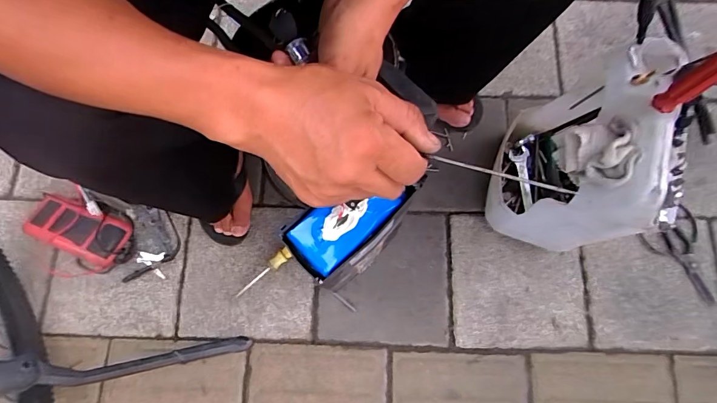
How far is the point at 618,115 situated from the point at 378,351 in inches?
20.50

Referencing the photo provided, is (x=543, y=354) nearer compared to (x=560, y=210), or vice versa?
(x=560, y=210)

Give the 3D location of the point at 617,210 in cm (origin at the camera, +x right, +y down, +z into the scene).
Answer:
(31.2, 1.1, 47.4)

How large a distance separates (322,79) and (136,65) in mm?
124

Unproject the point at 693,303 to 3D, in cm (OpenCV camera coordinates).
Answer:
(64.4, 19.7, 75.9)

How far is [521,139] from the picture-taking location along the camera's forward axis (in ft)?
2.45

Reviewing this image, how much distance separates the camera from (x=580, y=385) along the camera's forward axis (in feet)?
2.31

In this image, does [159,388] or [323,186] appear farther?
[159,388]

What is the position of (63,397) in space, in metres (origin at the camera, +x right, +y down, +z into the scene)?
(-0.522, 0.348, 0.698)

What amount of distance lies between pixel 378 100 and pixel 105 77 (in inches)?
7.26

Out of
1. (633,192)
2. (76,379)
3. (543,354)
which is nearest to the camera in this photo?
(633,192)

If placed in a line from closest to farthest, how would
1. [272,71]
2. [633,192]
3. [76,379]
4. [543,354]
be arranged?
1. [272,71]
2. [633,192]
3. [76,379]
4. [543,354]

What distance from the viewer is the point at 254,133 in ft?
0.92

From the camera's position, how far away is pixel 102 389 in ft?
2.30

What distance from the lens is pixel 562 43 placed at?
821mm

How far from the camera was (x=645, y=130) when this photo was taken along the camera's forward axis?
41.4 cm

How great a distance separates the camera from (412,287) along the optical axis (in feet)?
2.42

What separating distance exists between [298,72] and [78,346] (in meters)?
0.73

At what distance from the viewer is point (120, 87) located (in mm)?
266

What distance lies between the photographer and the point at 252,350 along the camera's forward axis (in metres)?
0.71

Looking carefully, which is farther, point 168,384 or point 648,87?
point 168,384

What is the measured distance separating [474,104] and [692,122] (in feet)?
1.29

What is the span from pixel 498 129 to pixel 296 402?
0.64 metres
